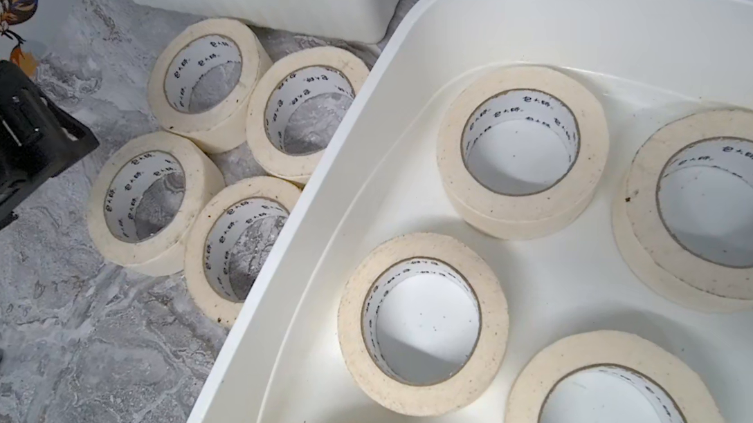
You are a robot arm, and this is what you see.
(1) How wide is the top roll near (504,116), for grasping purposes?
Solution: approximately 117 mm
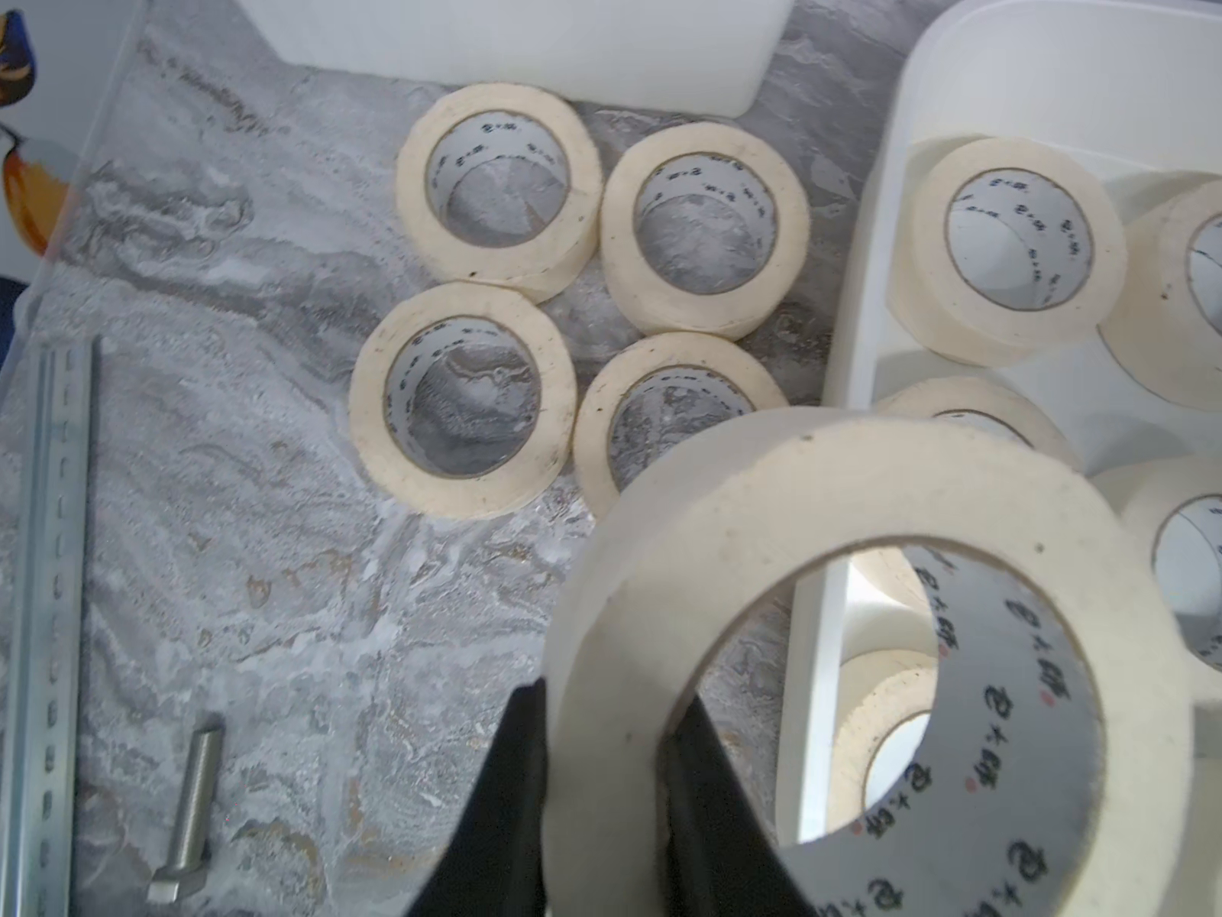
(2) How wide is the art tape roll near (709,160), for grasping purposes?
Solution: approximately 113 mm
